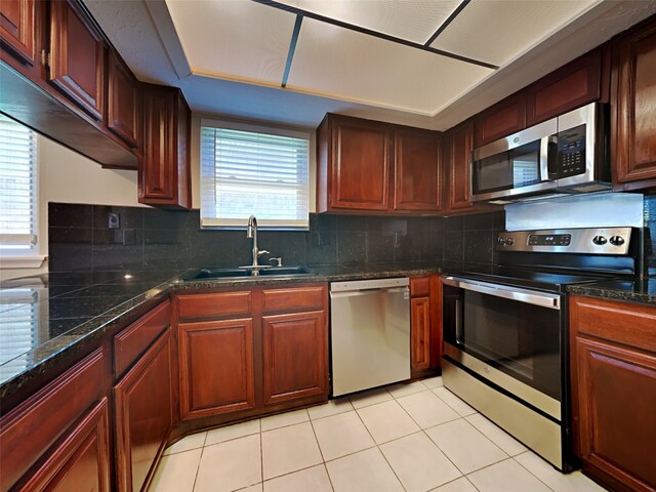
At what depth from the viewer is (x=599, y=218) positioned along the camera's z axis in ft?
5.10

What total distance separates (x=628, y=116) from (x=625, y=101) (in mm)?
75

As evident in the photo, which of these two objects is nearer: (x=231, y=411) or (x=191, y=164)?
(x=231, y=411)

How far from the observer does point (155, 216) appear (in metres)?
1.97

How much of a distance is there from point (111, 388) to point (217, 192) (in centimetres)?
154

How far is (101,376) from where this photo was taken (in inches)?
32.2

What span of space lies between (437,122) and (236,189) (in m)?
1.80

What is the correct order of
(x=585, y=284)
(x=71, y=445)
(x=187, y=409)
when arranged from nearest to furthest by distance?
(x=71, y=445), (x=585, y=284), (x=187, y=409)

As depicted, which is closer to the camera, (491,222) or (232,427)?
(232,427)

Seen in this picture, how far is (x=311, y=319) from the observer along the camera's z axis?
1.73m

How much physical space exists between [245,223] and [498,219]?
2123 millimetres

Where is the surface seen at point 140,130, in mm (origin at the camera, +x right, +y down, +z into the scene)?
(-1188, -732, 1630)

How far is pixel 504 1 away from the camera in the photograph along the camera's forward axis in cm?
109

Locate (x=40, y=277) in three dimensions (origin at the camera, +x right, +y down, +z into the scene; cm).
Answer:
(-177, 19, 158)

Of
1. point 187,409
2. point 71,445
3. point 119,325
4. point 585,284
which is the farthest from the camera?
point 187,409

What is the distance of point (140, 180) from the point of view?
1653 mm

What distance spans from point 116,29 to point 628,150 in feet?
8.33

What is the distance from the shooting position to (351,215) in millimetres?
2467

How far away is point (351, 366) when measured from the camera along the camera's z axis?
5.92 feet

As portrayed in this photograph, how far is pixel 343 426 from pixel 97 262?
2.02 m

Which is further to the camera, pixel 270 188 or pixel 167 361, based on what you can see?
pixel 270 188

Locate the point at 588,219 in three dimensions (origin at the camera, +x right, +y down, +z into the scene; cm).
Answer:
(163, -16, 160)

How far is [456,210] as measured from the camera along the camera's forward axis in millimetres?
2277
